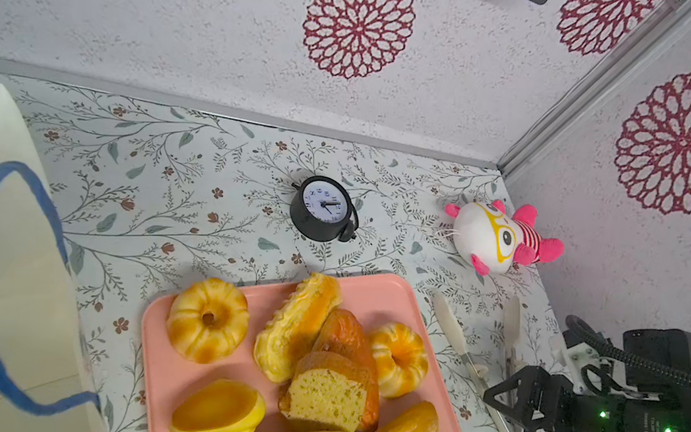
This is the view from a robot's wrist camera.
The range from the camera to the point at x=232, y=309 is 45.9 cm.
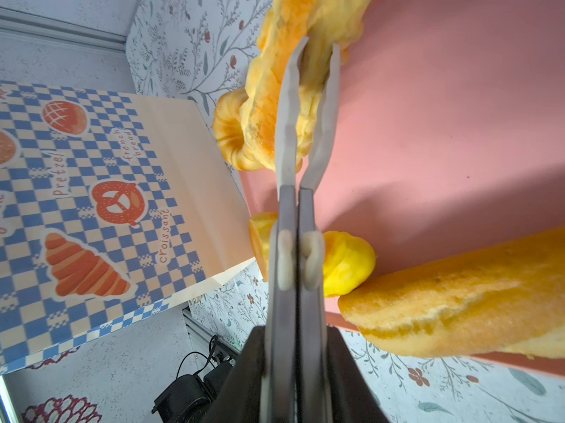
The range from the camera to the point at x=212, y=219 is 32.3 cm.
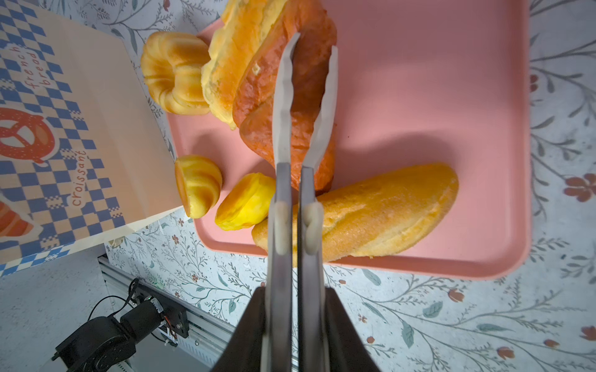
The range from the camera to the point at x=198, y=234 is 33.3 cm.
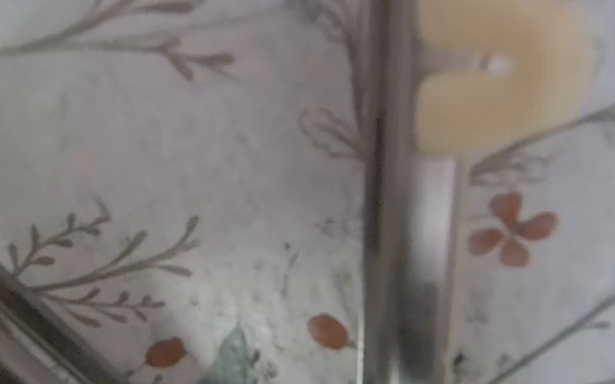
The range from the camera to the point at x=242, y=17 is 7.8 cm.
